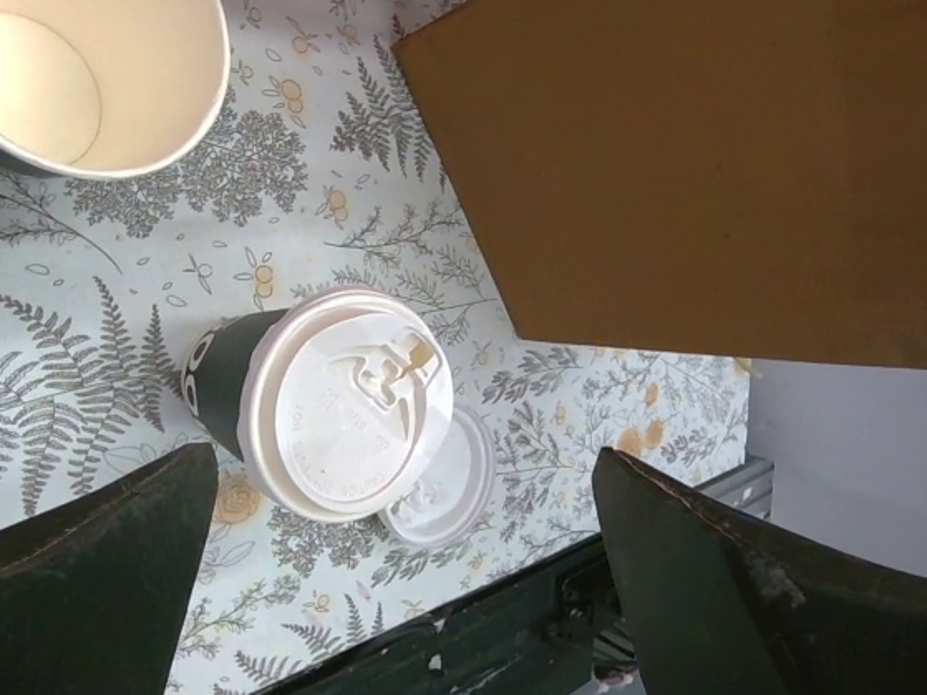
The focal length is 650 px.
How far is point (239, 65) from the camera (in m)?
0.315
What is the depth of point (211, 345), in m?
0.282
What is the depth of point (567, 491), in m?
0.525
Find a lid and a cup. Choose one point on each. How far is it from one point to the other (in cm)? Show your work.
Lid: at (436, 515), depth ≈ 41.7 cm
Cup: at (327, 393), depth ≈ 23.6 cm
Offset across the image ≈ 9.3 cm
Depth offset = 41.7 − 23.6 = 18.1 cm
Distance = √(offset across the image² + depth offset²) = √(9.3² + 18.1²) = 20.3 cm
